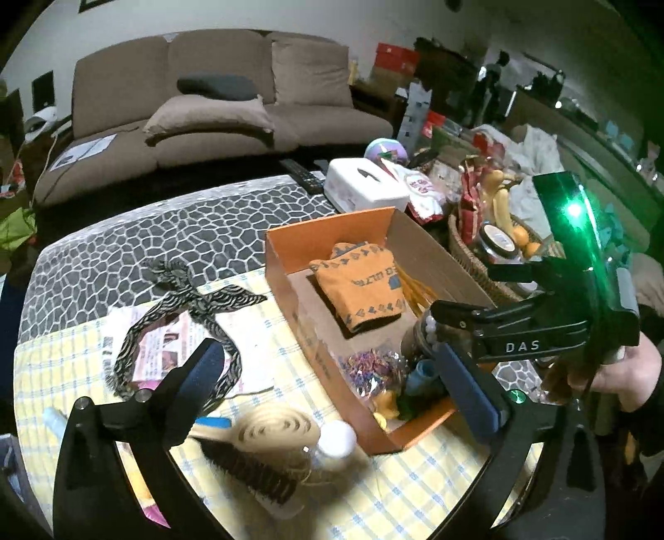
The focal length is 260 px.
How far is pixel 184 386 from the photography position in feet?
0.252

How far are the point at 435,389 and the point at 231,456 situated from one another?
24.8 centimetres

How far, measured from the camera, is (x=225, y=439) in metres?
0.195

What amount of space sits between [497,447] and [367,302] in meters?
0.288

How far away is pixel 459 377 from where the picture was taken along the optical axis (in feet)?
0.291

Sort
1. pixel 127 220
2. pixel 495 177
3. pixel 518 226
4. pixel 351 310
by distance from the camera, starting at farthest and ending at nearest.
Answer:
1. pixel 518 226
2. pixel 495 177
3. pixel 127 220
4. pixel 351 310

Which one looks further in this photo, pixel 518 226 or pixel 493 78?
pixel 493 78

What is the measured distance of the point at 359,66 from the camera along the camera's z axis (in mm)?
1676

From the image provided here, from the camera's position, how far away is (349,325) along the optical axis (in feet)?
1.043

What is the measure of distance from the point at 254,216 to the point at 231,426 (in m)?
0.394

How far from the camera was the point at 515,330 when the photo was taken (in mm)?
117

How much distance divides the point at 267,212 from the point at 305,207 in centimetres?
8.6

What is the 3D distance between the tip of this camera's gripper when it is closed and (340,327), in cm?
23.1

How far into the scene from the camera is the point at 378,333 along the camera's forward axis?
360mm

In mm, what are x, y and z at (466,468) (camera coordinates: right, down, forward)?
(182, 267, 225)

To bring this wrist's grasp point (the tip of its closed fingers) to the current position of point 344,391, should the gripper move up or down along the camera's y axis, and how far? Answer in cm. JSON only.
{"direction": "down", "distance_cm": 8.5}

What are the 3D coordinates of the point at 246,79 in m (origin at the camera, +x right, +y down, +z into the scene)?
(-0.358, -0.807, 0.841)

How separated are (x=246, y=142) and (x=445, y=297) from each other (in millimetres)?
905

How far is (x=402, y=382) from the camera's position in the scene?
293mm

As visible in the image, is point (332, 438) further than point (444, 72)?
No

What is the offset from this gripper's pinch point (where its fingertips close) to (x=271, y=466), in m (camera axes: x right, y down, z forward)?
(-0.055, 0.155, 0.055)

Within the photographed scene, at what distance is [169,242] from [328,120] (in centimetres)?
106.2

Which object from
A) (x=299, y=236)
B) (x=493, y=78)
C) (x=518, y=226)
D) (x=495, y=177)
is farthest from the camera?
(x=493, y=78)

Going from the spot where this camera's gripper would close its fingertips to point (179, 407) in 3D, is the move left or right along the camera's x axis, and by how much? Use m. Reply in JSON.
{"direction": "left", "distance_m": 0.054}

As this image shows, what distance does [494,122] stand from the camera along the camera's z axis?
85.95 inches

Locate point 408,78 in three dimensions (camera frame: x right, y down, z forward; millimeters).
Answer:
(639, -1542, 1606)

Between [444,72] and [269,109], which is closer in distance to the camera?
[269,109]
